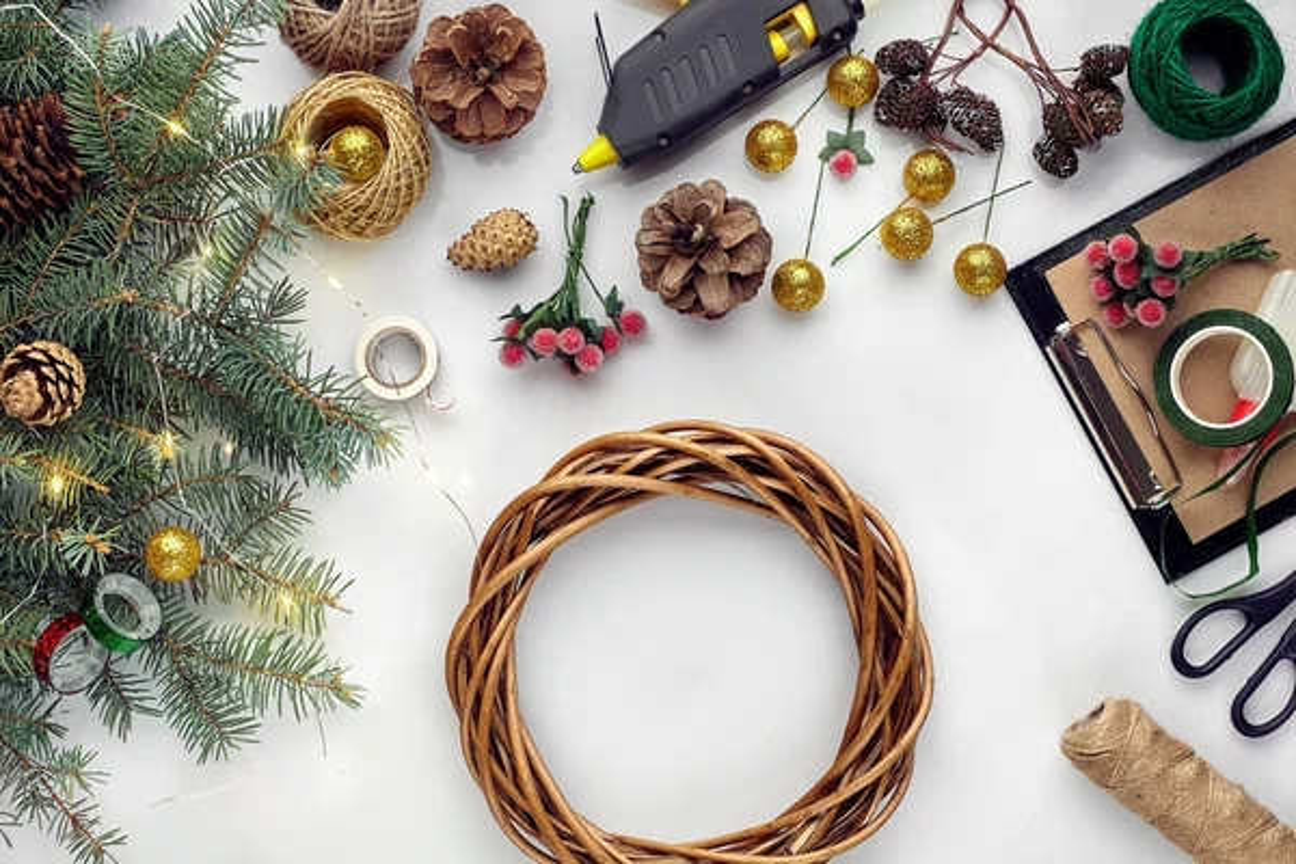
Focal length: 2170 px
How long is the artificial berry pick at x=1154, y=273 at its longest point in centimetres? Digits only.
9.9
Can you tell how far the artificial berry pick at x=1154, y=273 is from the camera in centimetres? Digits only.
115.6
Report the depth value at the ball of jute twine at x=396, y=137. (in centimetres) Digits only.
114.1
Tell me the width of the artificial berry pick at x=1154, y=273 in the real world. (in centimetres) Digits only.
5.3
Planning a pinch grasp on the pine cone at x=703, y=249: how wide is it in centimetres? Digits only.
7.2
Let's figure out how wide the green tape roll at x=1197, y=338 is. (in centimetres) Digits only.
7.6
